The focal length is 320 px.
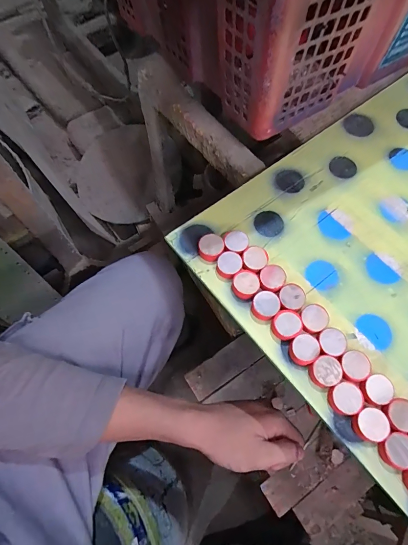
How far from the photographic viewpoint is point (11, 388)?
0.959 feet

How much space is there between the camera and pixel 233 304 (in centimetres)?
26.9

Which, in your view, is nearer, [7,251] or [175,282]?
[175,282]

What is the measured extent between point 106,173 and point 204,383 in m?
0.733

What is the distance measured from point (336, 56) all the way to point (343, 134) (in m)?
0.075

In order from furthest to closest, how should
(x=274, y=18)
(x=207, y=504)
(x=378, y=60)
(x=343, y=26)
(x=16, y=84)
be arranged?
(x=16, y=84)
(x=207, y=504)
(x=378, y=60)
(x=343, y=26)
(x=274, y=18)

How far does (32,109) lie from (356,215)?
125.3cm

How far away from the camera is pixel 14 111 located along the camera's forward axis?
99.4 cm

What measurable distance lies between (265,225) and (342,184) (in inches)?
3.72

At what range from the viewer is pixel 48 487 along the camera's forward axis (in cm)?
33.5

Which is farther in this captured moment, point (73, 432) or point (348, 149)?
point (348, 149)

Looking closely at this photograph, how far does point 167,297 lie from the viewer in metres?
0.411

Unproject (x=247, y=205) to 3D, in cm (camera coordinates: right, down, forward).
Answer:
(4.2, -6.5, 31.0)

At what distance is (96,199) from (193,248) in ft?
2.565

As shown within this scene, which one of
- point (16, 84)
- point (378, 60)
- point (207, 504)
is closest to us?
point (378, 60)

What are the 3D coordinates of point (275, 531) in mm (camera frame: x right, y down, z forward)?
(157, 563, 693)

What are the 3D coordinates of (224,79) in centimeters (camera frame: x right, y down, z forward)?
(2.2, -19.6, 33.1)

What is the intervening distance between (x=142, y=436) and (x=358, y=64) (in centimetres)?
46.6

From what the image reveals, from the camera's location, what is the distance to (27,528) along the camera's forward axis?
316 millimetres

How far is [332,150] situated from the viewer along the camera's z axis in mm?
338

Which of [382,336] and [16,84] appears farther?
[16,84]

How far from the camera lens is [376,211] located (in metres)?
0.301

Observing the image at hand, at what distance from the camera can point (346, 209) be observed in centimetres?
30.6
